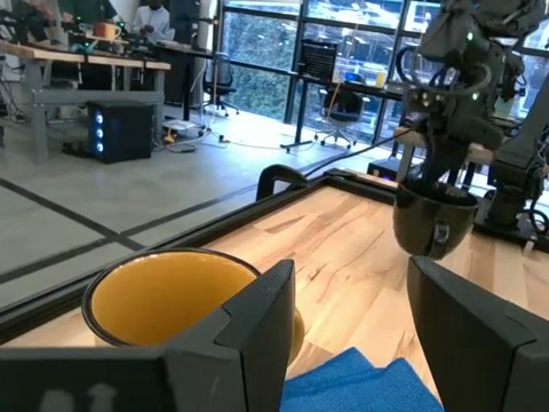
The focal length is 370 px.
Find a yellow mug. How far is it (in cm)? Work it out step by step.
Pixel: (169, 300)
Edge pixels: (90, 328), (234, 256)
Apparent size = sqrt((234 - 90)^2 + (328 - 256)^2) = 161 px
Real size: about 11.1 cm
Depth = focal length * real size / apparent size = 370 * 11.1 / 161 = 25.5 cm
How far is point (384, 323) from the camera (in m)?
0.40
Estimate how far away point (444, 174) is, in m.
0.53
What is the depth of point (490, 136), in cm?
45.2
